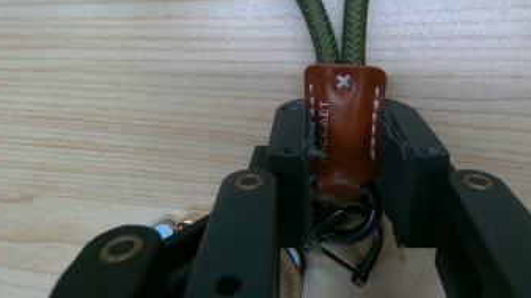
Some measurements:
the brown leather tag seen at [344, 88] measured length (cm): 3.2
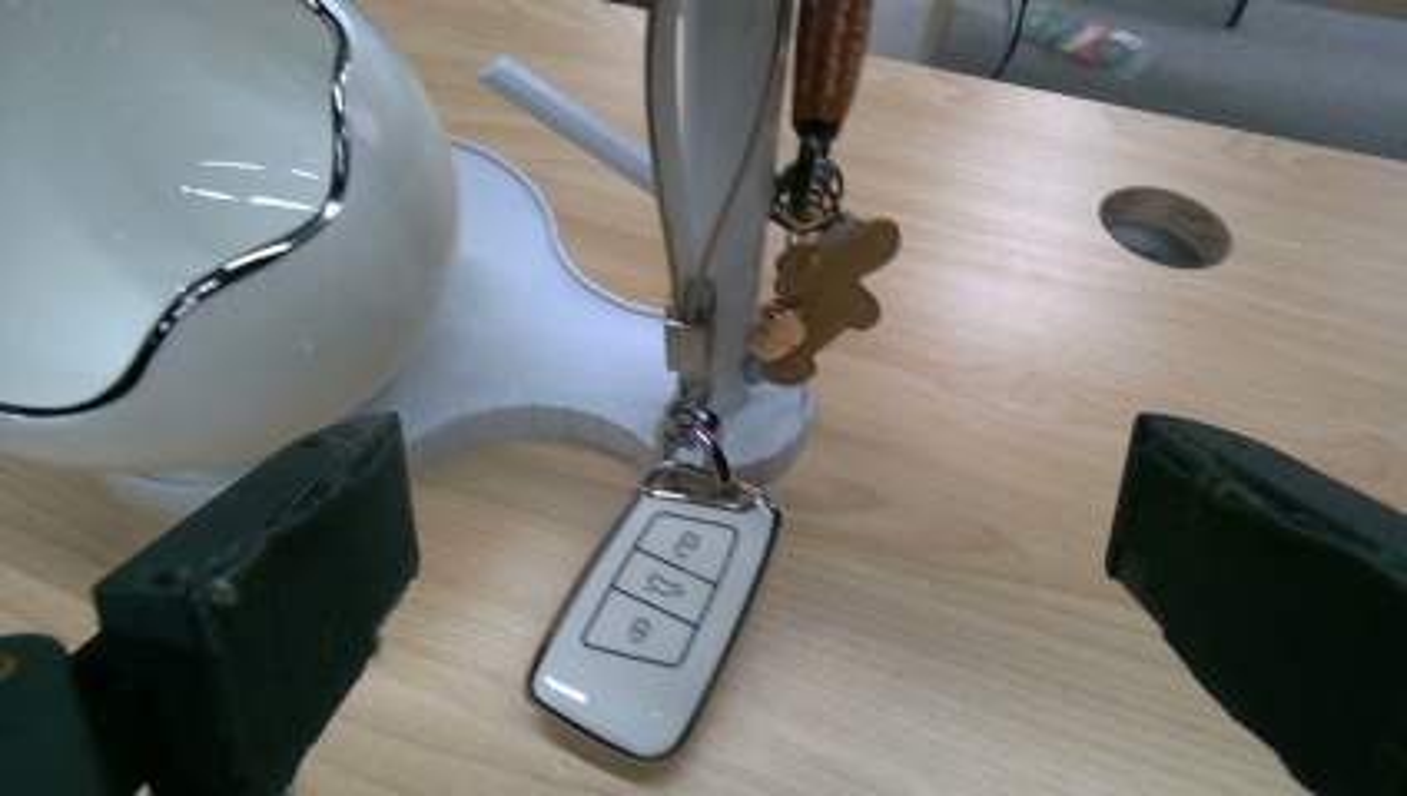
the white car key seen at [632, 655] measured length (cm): 6.1
